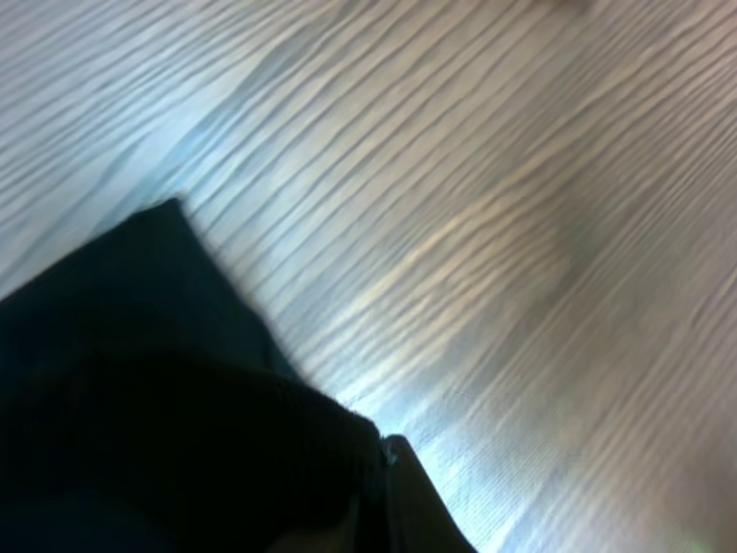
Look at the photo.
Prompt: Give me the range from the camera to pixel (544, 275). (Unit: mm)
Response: It's 292 mm away.

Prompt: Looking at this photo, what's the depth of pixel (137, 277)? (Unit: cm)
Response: Depth: 21.3 cm.

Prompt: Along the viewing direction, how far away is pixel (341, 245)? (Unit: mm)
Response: Pixel (341, 245) sits about 251 mm away.

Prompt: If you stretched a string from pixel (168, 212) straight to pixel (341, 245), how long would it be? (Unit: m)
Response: I'd say 0.082 m.

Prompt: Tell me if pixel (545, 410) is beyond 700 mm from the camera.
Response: no

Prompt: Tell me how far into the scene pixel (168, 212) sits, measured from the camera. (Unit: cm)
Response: Roughly 22.2 cm.

